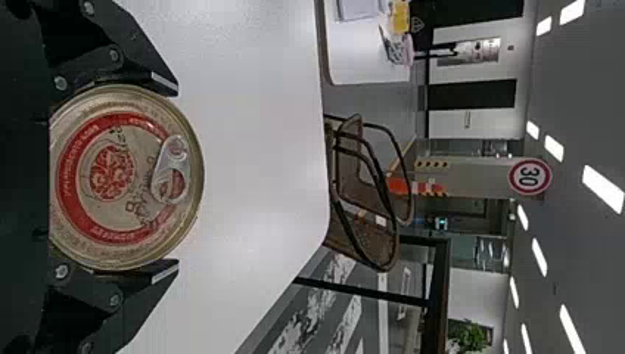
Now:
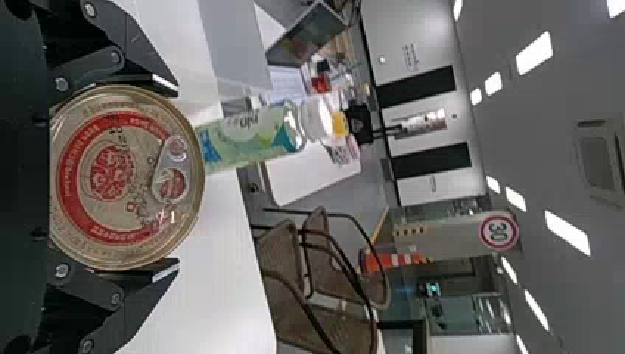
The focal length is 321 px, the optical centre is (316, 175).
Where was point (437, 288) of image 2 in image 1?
[445, 223]
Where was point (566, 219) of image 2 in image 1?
[606, 175]
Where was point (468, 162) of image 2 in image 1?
[511, 103]
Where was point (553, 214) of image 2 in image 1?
[593, 169]
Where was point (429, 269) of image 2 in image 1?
[441, 204]
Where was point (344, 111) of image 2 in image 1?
[408, 2]
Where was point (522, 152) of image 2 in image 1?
[579, 98]
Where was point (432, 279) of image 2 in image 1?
[442, 214]
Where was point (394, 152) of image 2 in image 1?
[433, 80]
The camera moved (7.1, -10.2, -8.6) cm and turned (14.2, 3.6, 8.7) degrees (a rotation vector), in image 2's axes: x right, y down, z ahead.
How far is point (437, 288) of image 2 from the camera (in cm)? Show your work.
Same point in image 1: (445, 223)
Lens distortion: small
Without the rotation = (445, 223) rotated by (-14.2, -3.6, -8.7) degrees = (441, 287)
Disparity in x = 441 - 437 = 4 px, too small to triangulate
Depth ≈ 855.5 cm
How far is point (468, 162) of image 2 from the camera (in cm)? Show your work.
Same point in image 1: (511, 103)
Lens distortion: small
Without the rotation = (511, 103) rotated by (-14.2, -3.6, -8.7) degrees = (472, 159)
Disparity in x = 472 - 468 = 4 px, too small to triangulate
Depth ≈ 774.0 cm
